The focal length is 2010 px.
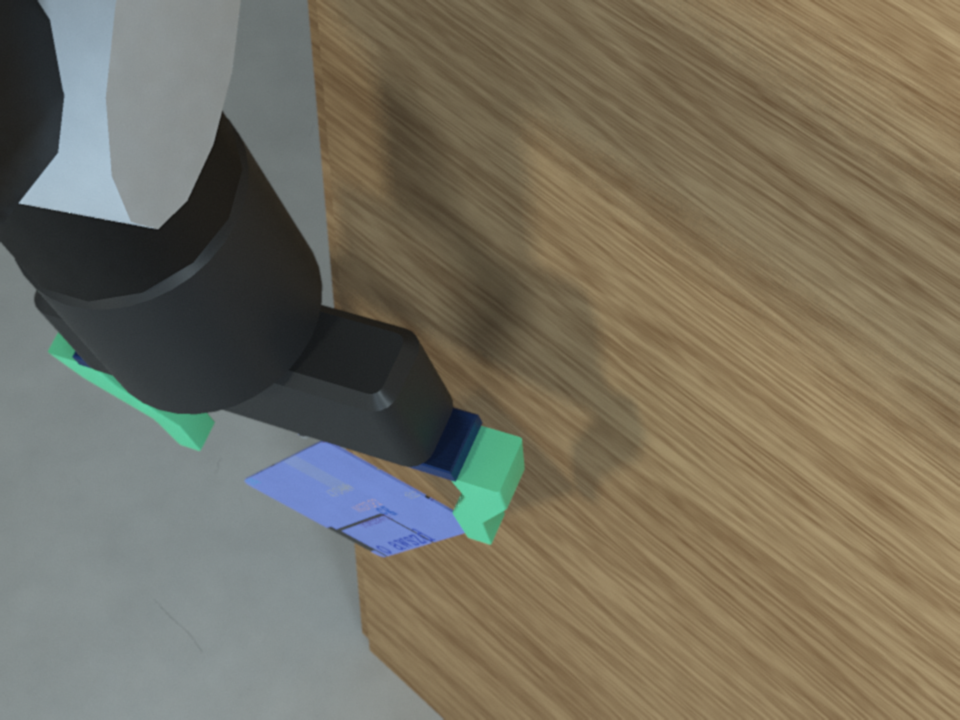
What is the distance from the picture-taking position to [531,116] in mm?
533

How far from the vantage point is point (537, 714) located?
2.502 feet

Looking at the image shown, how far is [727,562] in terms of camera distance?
588 millimetres

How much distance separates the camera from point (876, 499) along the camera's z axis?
513 mm

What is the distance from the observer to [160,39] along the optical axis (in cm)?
39.3

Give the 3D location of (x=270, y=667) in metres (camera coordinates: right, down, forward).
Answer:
(-0.089, 0.131, 0.858)

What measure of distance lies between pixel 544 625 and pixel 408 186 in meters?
0.19

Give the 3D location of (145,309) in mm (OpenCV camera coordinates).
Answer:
(-76, -12, 460)

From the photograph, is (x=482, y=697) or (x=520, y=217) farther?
(x=482, y=697)

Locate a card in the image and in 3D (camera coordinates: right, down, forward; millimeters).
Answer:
(356, 500), at (-38, 43, 622)

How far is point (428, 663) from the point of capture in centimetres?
81.9

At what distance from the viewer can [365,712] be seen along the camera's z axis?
0.84 meters

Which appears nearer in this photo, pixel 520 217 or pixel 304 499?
pixel 520 217

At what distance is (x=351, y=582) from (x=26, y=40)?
21.67 inches

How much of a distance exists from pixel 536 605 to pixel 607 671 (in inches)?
1.37

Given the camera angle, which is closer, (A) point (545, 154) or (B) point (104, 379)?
(A) point (545, 154)

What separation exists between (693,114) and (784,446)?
10.1 centimetres

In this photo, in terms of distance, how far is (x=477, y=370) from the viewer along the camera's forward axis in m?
0.64
